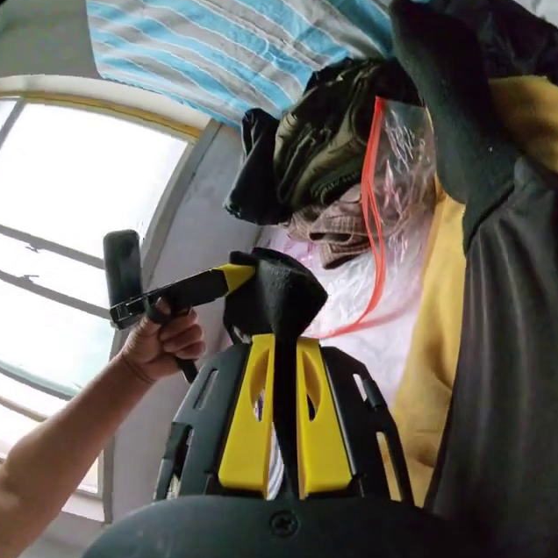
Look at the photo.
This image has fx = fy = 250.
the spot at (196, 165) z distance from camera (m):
1.224
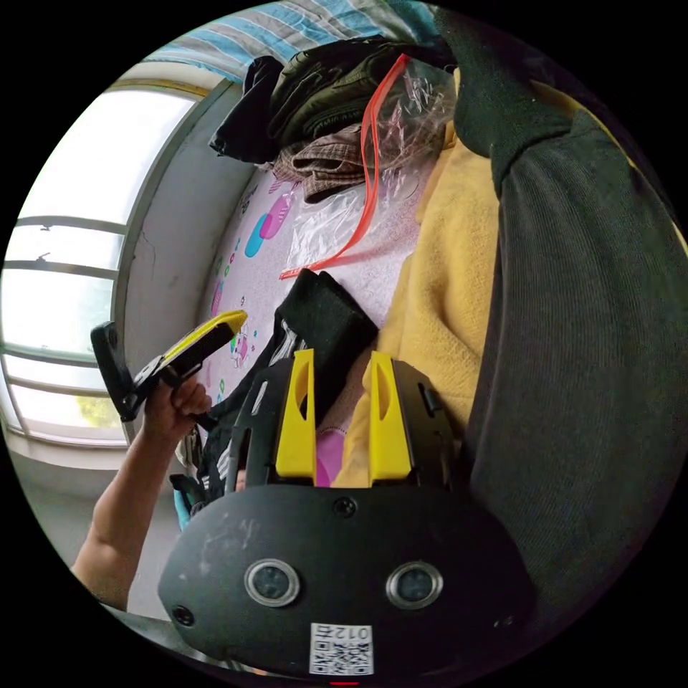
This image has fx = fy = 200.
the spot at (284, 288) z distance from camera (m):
0.395
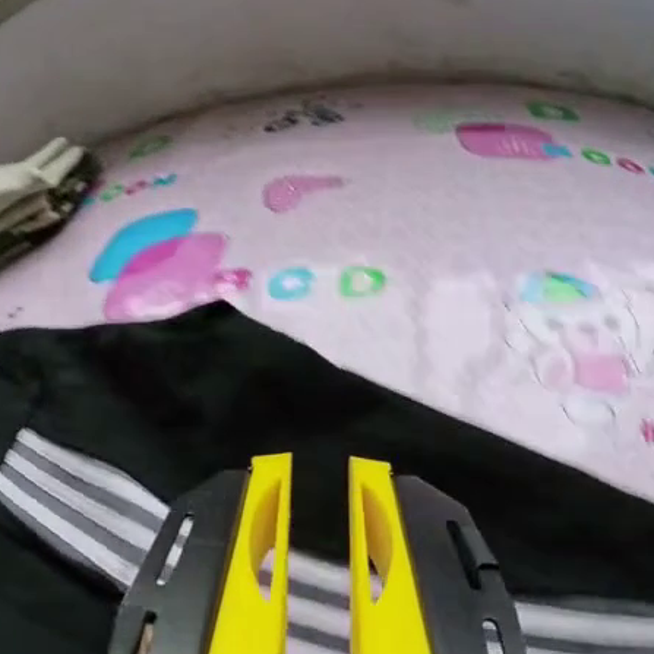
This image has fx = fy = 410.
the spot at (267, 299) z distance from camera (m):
0.403
